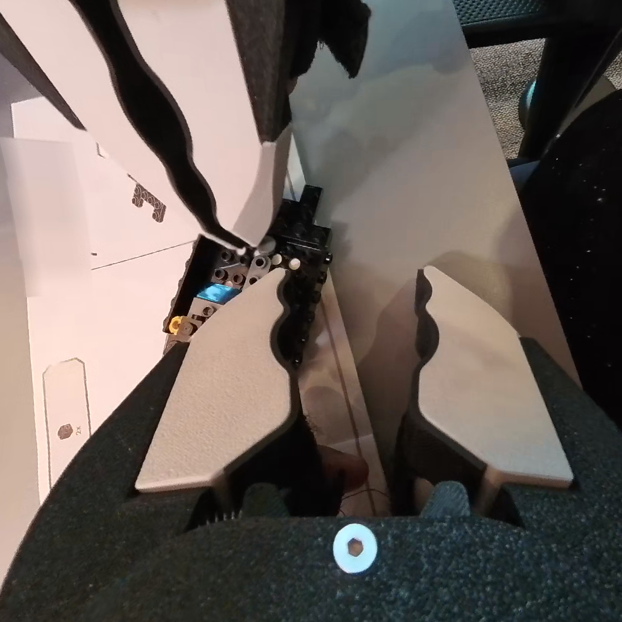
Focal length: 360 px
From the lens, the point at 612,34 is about 22.8 cm away.
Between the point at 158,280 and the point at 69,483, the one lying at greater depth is the point at 158,280.
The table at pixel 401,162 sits 15.5 cm from the camera.
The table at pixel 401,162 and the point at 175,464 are 14.2 cm apart.
